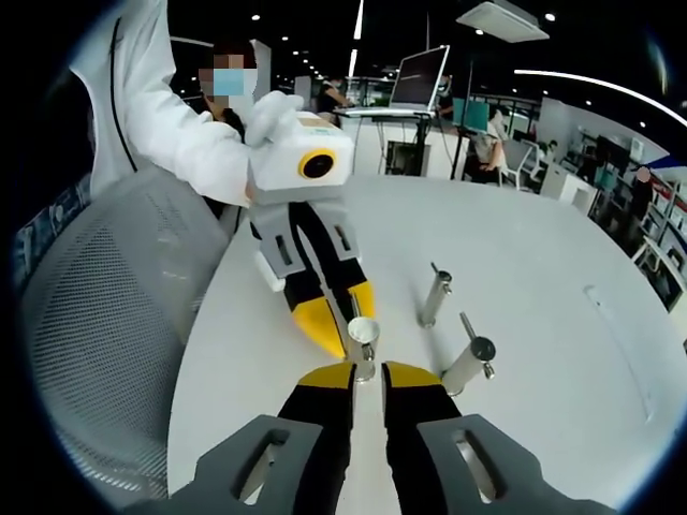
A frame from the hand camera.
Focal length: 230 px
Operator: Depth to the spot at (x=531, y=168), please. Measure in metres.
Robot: 2.352
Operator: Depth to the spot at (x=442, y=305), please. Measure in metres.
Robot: 0.230
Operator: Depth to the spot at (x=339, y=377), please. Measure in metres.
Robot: 0.094
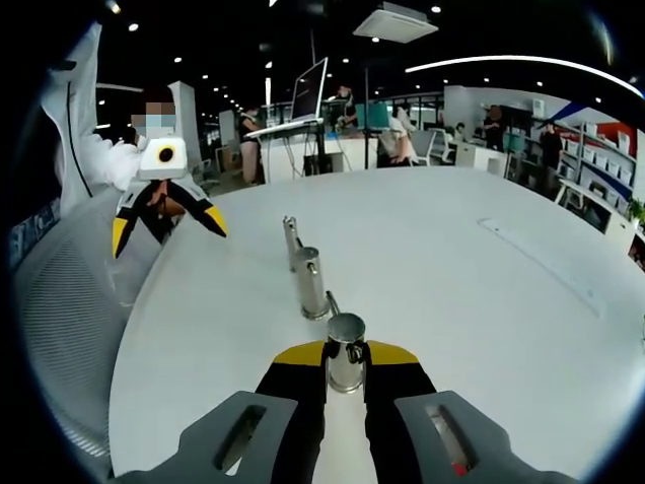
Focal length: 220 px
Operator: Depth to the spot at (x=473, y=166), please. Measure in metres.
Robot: 2.492
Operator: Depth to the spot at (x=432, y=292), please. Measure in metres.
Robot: 0.195
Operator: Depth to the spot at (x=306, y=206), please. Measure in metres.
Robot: 0.422
